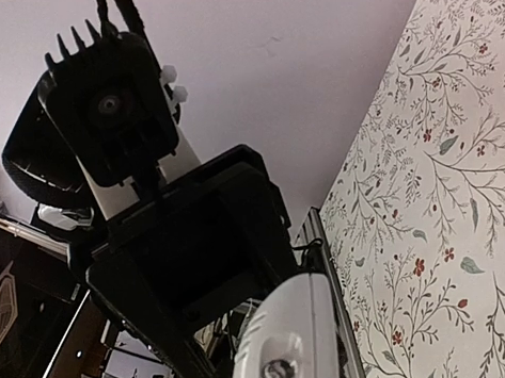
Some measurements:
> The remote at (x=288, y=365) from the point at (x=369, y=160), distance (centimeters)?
53.2cm.
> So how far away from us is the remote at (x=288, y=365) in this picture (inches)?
2.2in.
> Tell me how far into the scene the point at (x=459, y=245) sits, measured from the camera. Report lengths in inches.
11.4in.
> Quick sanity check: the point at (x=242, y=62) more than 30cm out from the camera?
Yep.
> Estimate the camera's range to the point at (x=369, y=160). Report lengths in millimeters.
551mm.
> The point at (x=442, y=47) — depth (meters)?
0.416m.
